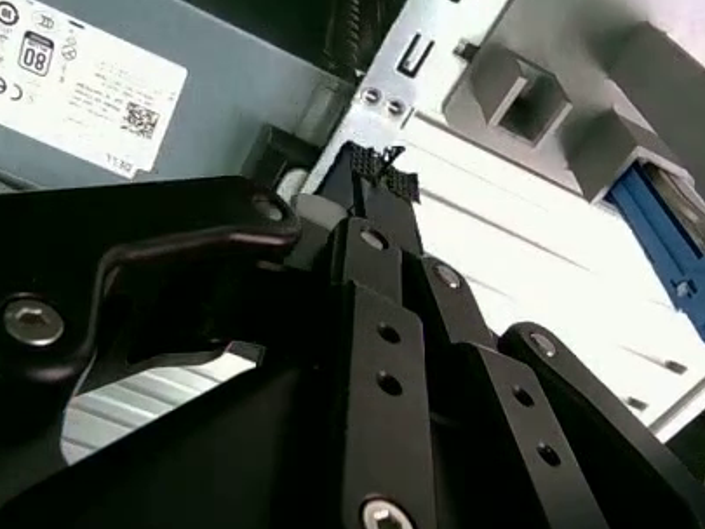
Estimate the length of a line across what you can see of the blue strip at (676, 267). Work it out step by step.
True size ≈ 1.9 cm
Edge pixels: (660, 278), (702, 252)
Size in pixels = √((702 − 660)² + (278 − 252)²) = 49 px
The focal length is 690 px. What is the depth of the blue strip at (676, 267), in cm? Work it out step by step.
Distance from the camera = focal length × true size ÷ size in pixels = 690 × 1.9 ÷ 49 = 26.8 cm
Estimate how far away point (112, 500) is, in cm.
6.3
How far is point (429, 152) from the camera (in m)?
0.385
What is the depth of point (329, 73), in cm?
19.9
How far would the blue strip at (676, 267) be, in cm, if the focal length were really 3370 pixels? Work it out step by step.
Distance from the camera = focal length × true size ÷ size in pixels = 3370 × 1.9 ÷ 49 = 130.7 cm
